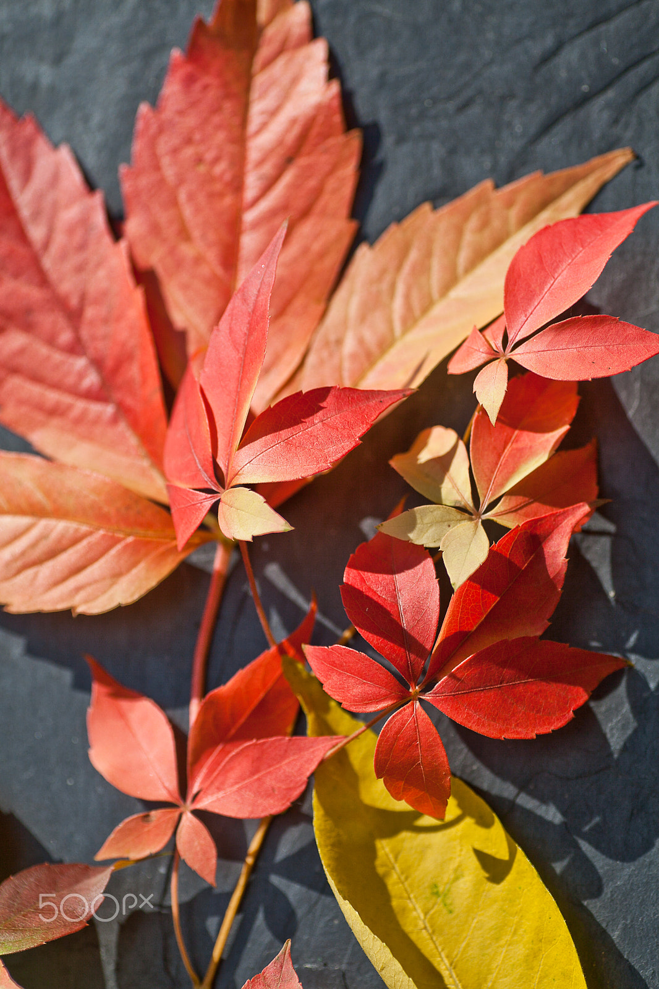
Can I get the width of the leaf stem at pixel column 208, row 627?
Roughly 0.1 inches.
